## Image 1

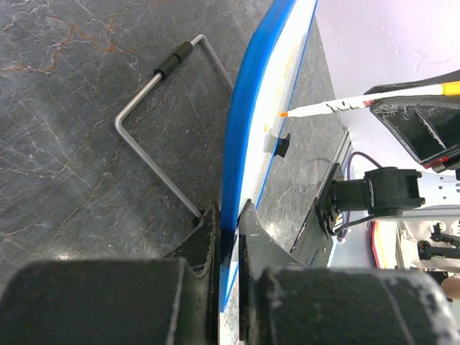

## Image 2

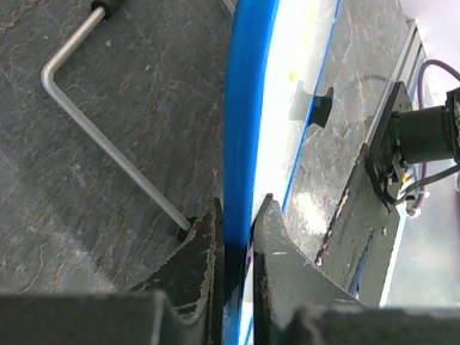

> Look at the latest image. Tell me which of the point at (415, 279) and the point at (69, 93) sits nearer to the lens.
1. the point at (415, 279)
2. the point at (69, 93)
2
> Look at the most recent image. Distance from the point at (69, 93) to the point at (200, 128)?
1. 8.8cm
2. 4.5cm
1
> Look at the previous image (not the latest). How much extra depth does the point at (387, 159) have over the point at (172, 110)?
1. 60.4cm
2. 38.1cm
1
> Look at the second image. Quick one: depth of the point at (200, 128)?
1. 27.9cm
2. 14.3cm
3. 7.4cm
1
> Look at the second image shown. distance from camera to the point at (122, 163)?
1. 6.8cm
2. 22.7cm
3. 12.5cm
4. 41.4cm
2
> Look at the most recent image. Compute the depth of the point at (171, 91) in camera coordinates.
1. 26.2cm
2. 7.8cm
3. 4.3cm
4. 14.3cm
1
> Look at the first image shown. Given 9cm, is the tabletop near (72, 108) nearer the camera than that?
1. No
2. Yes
1
